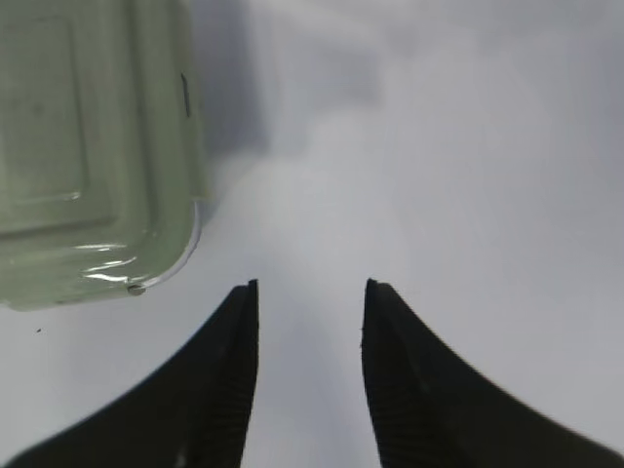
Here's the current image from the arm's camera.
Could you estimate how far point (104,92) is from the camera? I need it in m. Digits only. 0.182
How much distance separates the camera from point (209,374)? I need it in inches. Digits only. 3.1
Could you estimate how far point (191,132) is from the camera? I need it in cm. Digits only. 19.1
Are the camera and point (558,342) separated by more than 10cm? Yes.
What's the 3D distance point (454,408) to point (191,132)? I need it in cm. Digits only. 15.3
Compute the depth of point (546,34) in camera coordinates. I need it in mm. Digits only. 240
